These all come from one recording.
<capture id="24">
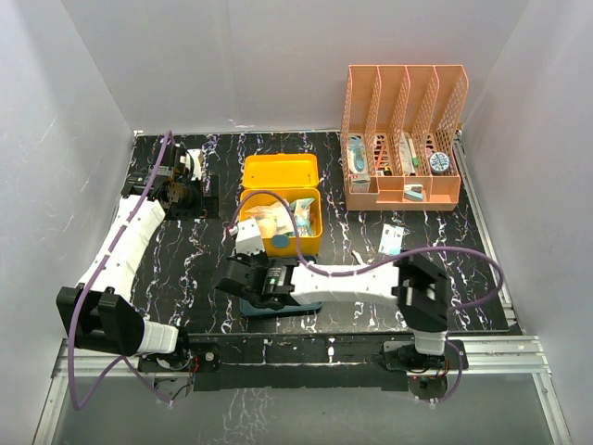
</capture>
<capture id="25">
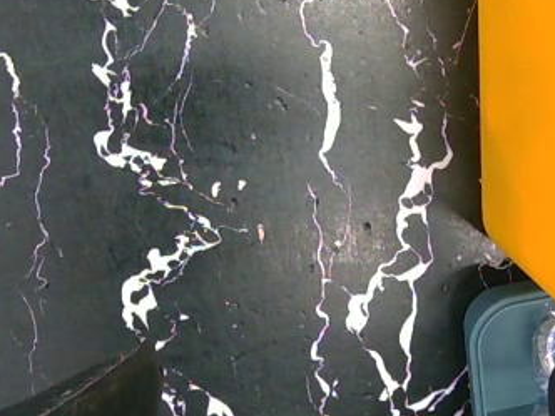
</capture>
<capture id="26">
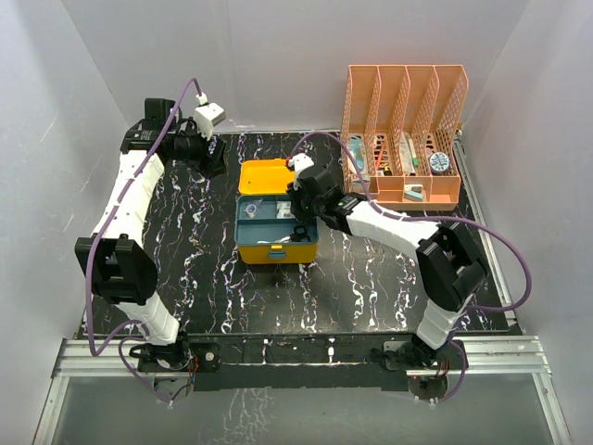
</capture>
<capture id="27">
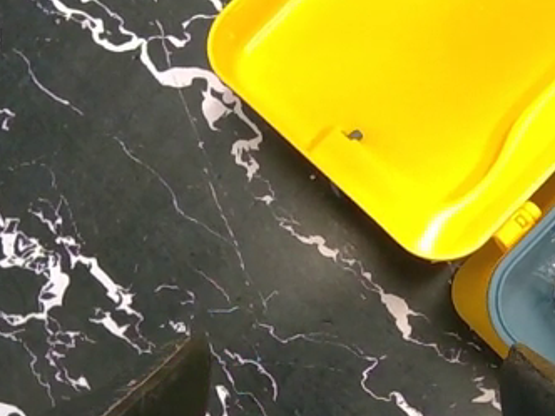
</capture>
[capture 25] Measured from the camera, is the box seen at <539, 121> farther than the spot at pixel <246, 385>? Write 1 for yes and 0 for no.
0
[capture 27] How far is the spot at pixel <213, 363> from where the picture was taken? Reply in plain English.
From where the picture was taken, the spot at pixel <213, 363> is about 37.4 cm away.
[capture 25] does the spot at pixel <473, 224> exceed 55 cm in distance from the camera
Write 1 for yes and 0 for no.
0
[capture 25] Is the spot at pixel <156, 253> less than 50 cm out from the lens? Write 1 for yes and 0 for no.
1
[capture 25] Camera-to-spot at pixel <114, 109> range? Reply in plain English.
In camera coordinates, the spot at pixel <114, 109> has a depth of 29.9 cm.
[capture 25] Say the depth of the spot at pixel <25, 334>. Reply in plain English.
Looking through the camera, the spot at pixel <25, 334> is about 32.2 cm away.
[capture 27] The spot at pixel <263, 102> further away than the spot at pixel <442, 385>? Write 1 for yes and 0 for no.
0
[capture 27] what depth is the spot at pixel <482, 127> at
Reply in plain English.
The z-distance from the camera to the spot at pixel <482, 127> is 28.3 cm.
